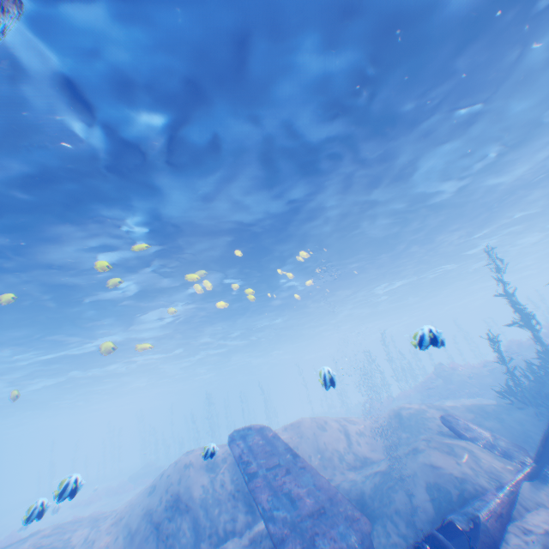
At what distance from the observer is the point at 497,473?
7434mm

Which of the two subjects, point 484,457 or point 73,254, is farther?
point 73,254

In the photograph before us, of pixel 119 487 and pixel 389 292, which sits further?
pixel 389 292

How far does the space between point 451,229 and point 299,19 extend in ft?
65.6

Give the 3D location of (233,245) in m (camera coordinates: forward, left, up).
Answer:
(15.48, 2.30, 1.62)

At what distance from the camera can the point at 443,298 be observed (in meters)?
49.4

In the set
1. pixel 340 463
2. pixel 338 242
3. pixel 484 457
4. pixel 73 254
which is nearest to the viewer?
pixel 484 457

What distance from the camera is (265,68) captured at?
7.63 m

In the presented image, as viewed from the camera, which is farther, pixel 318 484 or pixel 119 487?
pixel 119 487

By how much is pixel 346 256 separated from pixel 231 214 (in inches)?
434

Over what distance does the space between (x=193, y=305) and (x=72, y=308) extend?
783 cm

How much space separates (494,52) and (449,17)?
104 inches

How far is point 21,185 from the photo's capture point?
8.91m

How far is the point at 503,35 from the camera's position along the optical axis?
8.54 meters

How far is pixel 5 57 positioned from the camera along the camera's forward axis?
6066 millimetres

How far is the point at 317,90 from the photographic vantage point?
859 centimetres

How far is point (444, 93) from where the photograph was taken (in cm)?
993

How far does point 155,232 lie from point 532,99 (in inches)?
669

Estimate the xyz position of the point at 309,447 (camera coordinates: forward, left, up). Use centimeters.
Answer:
(1166, -148, -734)

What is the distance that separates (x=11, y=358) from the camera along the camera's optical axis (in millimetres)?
22078

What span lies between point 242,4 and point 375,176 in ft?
29.4

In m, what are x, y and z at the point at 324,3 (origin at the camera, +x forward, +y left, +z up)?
(6.66, -1.22, 6.59)

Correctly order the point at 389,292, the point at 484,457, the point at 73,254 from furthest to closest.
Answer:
the point at 389,292, the point at 73,254, the point at 484,457
